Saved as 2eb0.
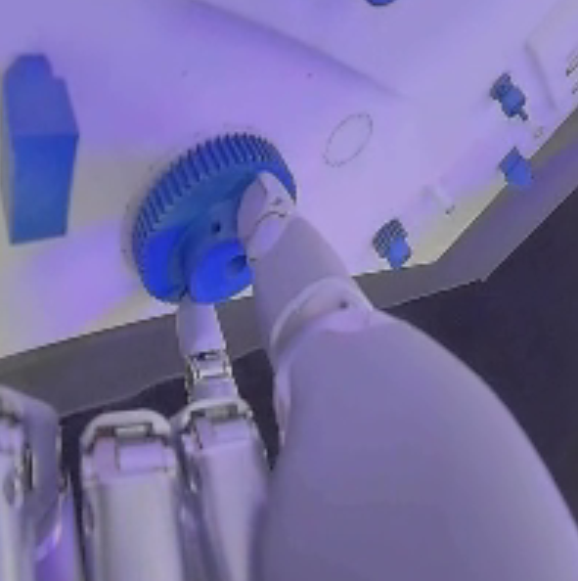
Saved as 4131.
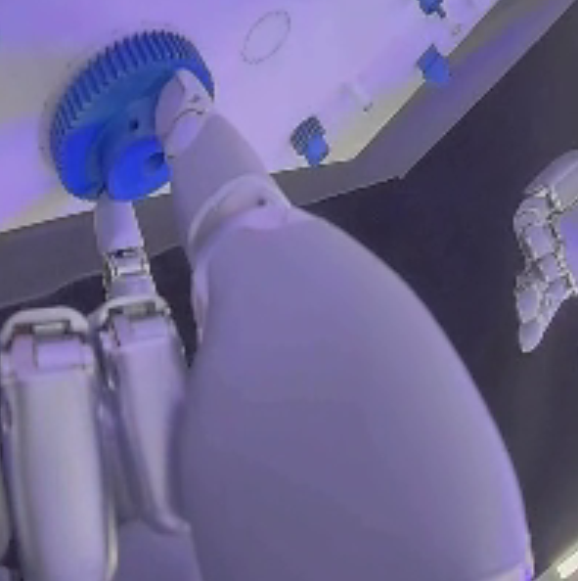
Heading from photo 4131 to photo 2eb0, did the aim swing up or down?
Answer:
up
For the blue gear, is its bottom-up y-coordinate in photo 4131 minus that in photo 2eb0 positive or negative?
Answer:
positive
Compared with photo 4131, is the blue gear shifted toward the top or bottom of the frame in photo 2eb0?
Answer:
bottom
